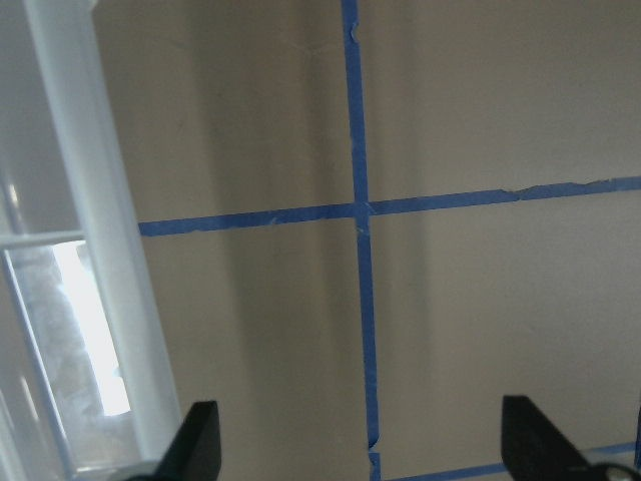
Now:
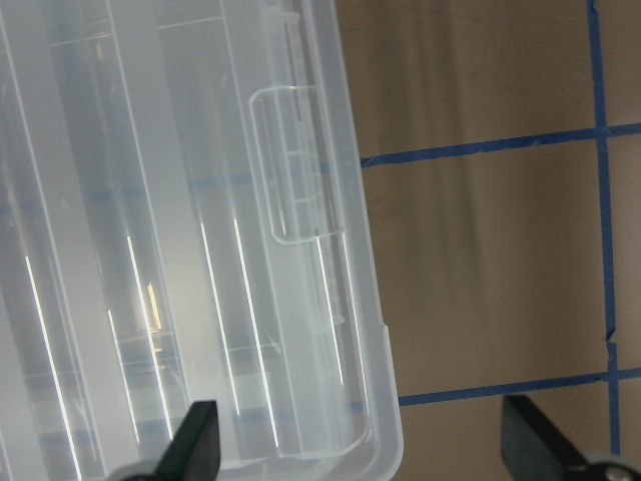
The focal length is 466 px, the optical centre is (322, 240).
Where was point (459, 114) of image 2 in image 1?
[163, 179]
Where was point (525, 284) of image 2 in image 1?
[266, 391]
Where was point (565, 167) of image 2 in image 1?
[314, 253]
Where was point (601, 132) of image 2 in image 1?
[362, 209]
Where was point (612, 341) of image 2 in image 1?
[375, 451]
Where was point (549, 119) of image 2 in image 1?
[291, 190]
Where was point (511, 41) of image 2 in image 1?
[234, 79]
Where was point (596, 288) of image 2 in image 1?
[356, 394]
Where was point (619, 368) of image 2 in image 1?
[383, 478]
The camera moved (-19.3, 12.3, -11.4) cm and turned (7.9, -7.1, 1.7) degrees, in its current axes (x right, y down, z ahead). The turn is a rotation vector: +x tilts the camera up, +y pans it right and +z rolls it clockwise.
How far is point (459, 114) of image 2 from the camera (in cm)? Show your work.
Same point in image 1: (163, 179)
Lens distortion: small
With the camera's turn undone = (163, 179) rotated by (-7.9, 7.1, -1.7) degrees = (225, 248)
Disparity in x = 225 - 459 = -234 px
Pixels from centre = 225 - 322 = -97 px
Depth = (focal length * move right - pixels from centre * move ahead) / disparity = (466 * (-19.3) - (-97) * (-11.4)) / (-234) = (-8993.8 - 1105.8) / (-234) = -10099.6 / (-234) = 43.2 cm
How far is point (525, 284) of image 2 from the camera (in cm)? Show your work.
Same point in image 1: (266, 391)
Lens distortion: small
With the camera's turn undone = (266, 391) rotated by (-7.9, 7.1, -1.7) degrees = (328, 465)
Disparity in x = 328 - 525 = -197 px
Pixels from centre = 328 - 322 = 6 px
Depth = (focal length * move right - pixels from centre * move ahead) / disparity = (466 * (-19.3) - 6 * (-11.4)) / (-197) = (-8993.8 - (-68.4)) / (-197) = -8925.4 / (-197) = 45.3 cm
